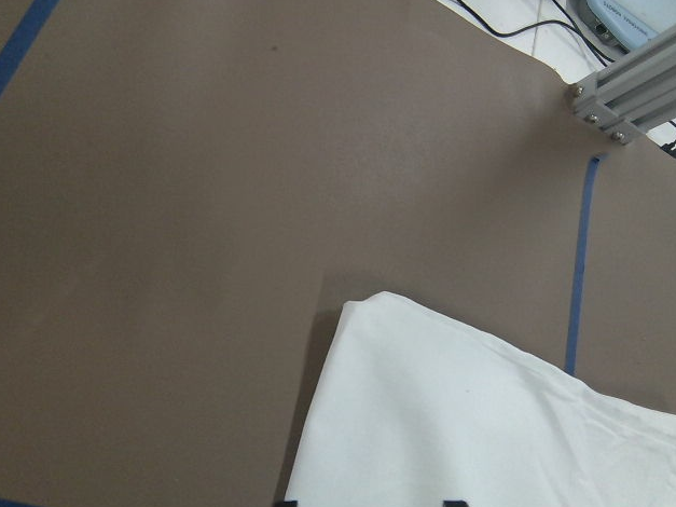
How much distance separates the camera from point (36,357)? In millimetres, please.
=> 226mm
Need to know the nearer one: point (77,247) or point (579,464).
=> point (77,247)
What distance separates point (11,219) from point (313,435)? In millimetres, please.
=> 185mm
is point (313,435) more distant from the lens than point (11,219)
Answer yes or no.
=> yes
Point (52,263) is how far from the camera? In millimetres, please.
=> 237mm
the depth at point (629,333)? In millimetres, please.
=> 409mm
